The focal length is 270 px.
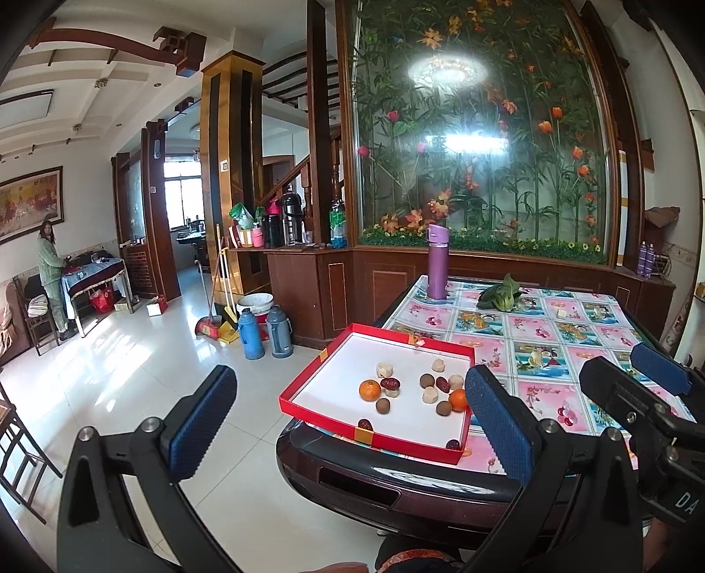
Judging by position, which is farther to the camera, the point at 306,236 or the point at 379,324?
the point at 306,236

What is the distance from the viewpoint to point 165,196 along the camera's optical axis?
2.837 meters

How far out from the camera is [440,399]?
37.9cm

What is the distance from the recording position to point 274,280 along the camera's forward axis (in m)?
1.899

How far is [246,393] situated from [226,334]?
815mm

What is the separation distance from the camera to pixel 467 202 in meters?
1.464

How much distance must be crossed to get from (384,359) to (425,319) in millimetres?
228

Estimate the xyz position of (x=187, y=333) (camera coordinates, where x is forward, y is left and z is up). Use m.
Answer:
(2.207, 1.533, -0.410)

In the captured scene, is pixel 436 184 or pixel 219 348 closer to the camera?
pixel 436 184

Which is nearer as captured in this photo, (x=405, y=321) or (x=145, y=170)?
(x=405, y=321)

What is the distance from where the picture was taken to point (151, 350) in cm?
188.6

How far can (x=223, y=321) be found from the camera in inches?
89.06

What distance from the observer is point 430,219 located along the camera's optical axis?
5.087ft

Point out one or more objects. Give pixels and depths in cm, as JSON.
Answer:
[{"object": "pale tiled floor", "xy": [132, 375], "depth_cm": 150.9}]

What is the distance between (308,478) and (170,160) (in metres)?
5.677

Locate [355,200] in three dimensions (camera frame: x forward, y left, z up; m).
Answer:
(1.692, -0.037, 0.581)

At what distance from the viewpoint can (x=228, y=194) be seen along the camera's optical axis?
1932mm

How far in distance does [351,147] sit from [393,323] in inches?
54.70
